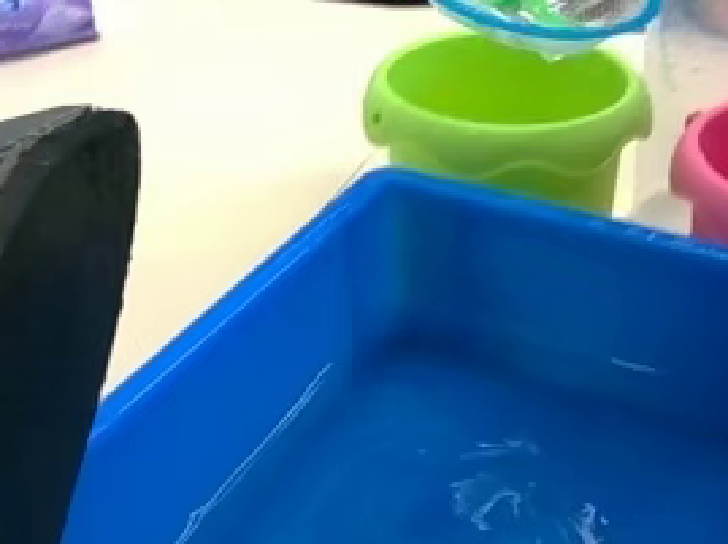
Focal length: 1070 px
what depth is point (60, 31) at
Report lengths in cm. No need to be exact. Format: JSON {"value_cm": 73}
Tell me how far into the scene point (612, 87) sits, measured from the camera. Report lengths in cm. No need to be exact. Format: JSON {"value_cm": 44}
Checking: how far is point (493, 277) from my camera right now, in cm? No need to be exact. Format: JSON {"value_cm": 39}
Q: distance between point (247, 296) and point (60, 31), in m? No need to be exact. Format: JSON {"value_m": 0.46}
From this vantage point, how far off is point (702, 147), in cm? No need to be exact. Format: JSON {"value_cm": 40}
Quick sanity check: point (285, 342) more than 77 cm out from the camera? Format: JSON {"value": false}
